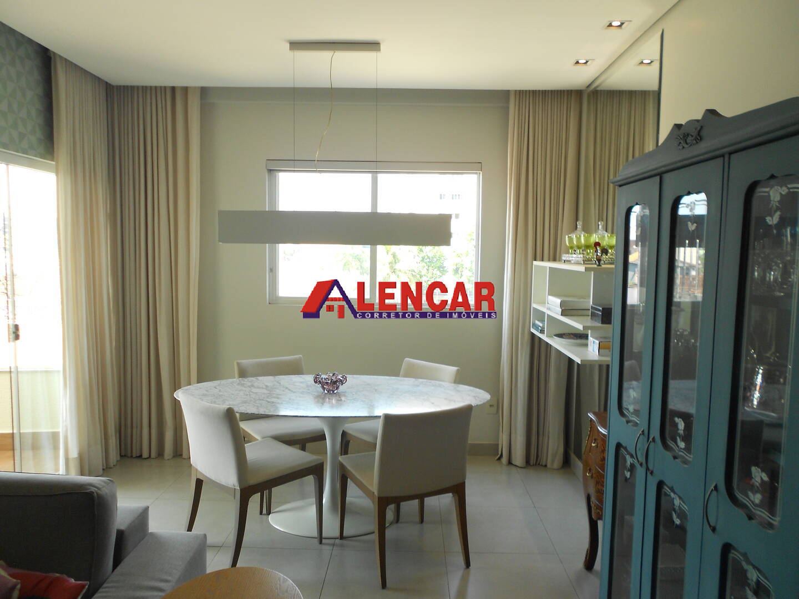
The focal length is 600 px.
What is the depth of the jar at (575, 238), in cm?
417.3
